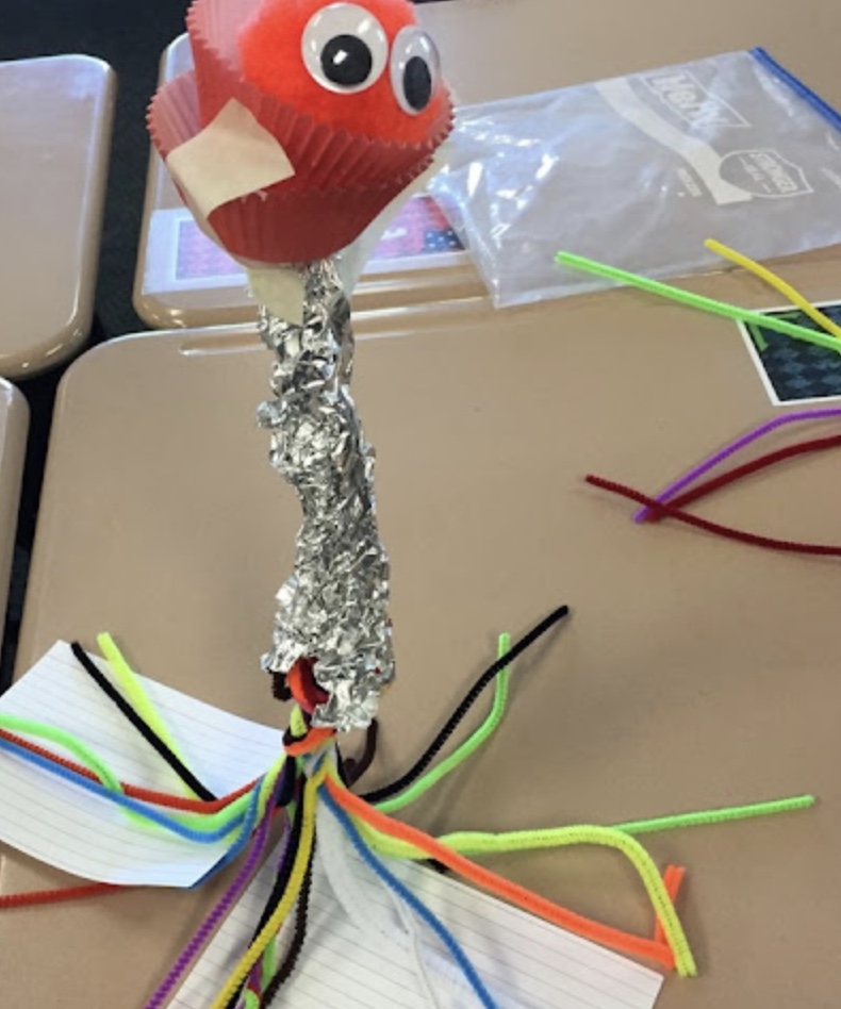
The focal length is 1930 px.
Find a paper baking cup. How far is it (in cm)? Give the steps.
Position in the image: (280, 203)
Edges: (150, 129), (355, 237)
Span in the image = √((355 - 150)² + (237 - 129)²) = 232 px
True span ≈ 6.2 cm
Depth = focal length × true span / span in the image = 1930 × 6.2 / 232 = 51.6 cm
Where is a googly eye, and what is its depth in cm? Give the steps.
Position in the image: (414, 69)
Edges: (413, 27), (415, 115)
Span in the image = √((415 - 413)² + (115 - 27)²) = 88 px
True span ≈ 2.3 cm
Depth = focal length × true span / span in the image = 1930 × 2.3 / 88 = 50.4 cm
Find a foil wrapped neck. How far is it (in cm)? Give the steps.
Position in the image: (331, 509)
Edges: (306, 266), (347, 729)
Span in the image = √((347 - 306)² + (729 - 266)²) = 465 px
True span ≈ 13.9 cm
Depth = focal length × true span / span in the image = 1930 × 13.9 / 465 = 57.7 cm
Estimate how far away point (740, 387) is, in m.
0.846
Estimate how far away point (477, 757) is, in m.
0.703
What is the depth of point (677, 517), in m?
0.784
